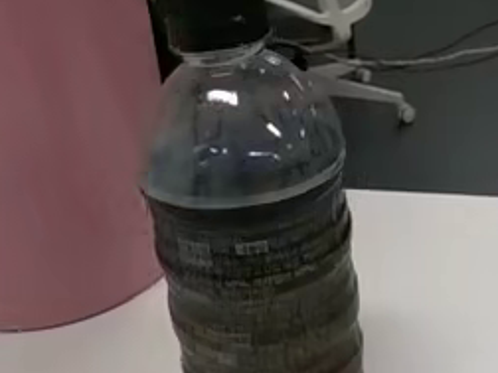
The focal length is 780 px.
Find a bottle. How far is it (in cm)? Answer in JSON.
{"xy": [244, 192], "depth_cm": 22.8}
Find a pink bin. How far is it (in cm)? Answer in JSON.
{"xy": [0, 50], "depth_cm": 32.4}
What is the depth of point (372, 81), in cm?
292.2
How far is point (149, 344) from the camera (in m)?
0.368
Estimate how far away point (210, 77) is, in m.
0.232
